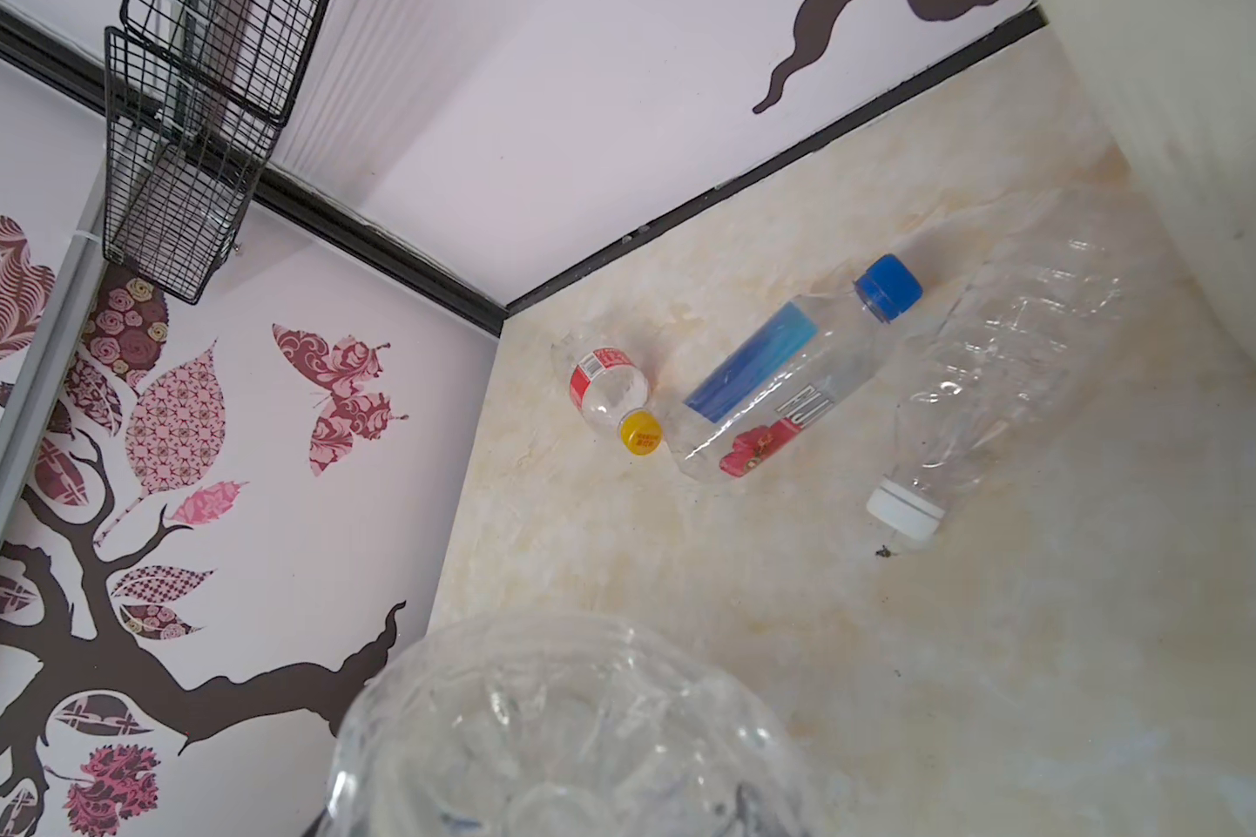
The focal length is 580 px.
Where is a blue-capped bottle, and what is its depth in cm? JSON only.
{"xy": [825, 344], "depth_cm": 38.3}
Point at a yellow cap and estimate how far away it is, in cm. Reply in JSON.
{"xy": [638, 431], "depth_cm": 45.6}
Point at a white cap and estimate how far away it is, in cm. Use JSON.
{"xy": [900, 507], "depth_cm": 29.3}
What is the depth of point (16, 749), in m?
0.554
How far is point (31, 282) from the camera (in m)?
0.569
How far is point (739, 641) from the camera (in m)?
0.379
